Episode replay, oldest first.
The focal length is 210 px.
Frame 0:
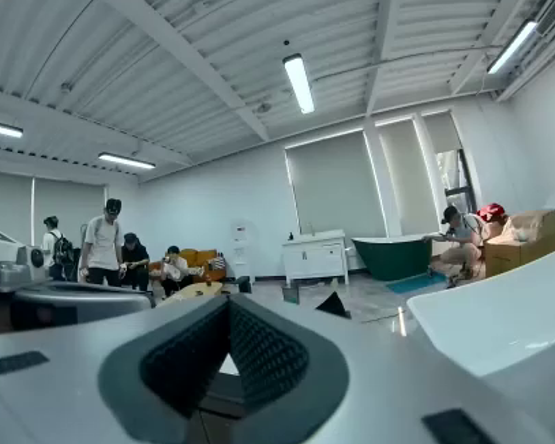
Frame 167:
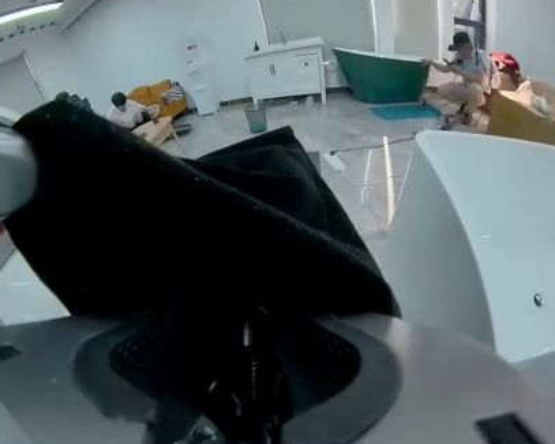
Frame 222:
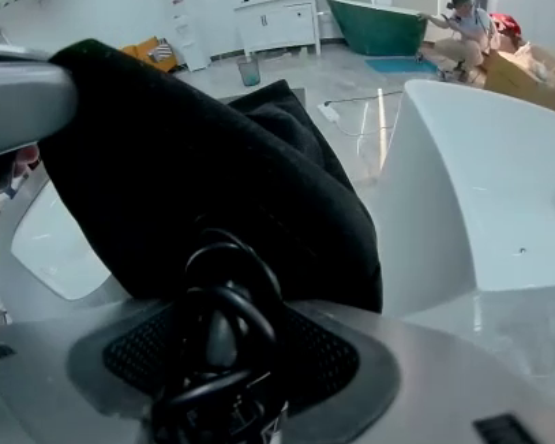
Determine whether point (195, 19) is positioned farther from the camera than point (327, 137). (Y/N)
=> Y
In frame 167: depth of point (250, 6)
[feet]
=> ~6.5 feet
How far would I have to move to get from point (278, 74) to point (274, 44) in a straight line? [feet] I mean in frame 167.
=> ~2.3 feet
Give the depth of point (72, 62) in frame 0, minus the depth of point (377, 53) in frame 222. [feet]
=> -3.4 feet
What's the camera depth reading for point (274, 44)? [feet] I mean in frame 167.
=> ~8.0 feet
